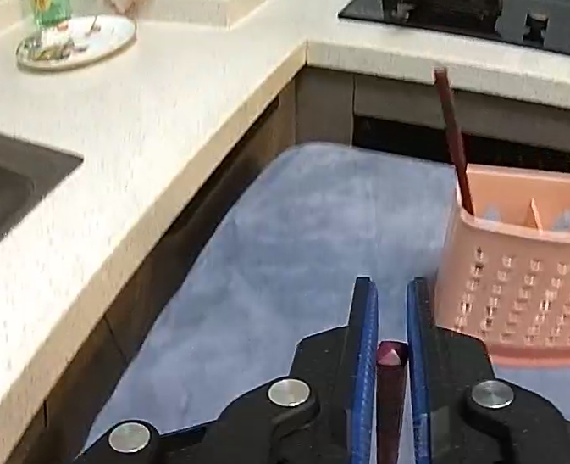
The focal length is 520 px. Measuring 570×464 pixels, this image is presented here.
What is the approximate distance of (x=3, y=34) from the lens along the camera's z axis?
0.837 metres

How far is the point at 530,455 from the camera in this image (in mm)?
61

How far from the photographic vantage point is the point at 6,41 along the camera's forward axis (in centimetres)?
80.4

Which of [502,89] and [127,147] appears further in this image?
[502,89]

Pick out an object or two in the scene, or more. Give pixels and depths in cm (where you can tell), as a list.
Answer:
- white counter (119, 148): 53.2 cm
- blue-grey mat (272, 284): 46.4 cm
- pink perforated utensil basket (547, 284): 32.1 cm
- dark red chopstick (388, 445)

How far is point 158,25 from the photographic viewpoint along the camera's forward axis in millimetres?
809

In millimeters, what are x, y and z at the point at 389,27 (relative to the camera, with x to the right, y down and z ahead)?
(162, -328, 781)

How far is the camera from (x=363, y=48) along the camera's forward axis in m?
0.720

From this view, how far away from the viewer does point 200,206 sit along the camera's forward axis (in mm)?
559

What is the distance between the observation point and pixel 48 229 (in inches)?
17.24

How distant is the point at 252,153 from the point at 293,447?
60.1cm

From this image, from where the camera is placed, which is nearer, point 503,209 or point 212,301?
point 503,209

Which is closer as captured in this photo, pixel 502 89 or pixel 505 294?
pixel 505 294

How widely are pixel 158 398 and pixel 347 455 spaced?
0.339 m

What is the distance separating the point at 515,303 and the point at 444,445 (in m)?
0.304

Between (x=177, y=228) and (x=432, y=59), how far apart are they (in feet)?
1.425

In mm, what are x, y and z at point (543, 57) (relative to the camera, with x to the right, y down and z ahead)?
(397, -267, 704)

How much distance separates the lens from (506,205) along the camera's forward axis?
0.354 metres
